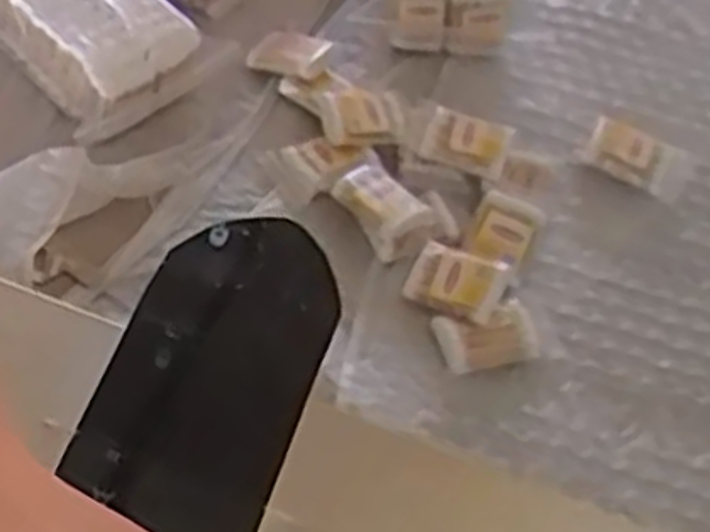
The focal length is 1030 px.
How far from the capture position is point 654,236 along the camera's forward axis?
964 mm

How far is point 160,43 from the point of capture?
2.943 ft

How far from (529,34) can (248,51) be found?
0.29m

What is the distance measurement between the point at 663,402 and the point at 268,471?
0.65 metres

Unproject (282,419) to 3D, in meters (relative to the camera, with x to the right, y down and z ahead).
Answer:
(-0.023, 0.047, 0.316)

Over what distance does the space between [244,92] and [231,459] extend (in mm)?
712

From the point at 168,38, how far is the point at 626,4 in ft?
1.54

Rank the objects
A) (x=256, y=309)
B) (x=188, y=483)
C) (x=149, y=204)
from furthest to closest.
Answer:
1. (x=149, y=204)
2. (x=256, y=309)
3. (x=188, y=483)

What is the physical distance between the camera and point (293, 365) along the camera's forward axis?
32.7 cm

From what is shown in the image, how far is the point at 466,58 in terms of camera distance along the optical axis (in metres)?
1.05

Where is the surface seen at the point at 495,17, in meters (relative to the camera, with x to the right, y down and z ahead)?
(0.119, -0.223, 1.014)

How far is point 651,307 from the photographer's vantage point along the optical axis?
3.061ft

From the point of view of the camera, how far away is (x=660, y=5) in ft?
3.66

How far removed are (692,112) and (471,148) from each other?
9.31 inches

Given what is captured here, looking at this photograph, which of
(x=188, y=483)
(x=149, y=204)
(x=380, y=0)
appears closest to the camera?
(x=188, y=483)

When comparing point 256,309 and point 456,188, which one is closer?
point 256,309

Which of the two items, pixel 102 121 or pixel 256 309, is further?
pixel 102 121

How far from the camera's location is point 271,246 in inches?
13.79

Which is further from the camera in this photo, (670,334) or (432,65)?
(432,65)

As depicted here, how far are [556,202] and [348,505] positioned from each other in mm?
714

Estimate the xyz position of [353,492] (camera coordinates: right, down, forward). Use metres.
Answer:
(-0.001, 0.066, 0.302)

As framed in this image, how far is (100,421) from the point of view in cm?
30.0

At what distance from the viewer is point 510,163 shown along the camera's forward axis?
967 mm
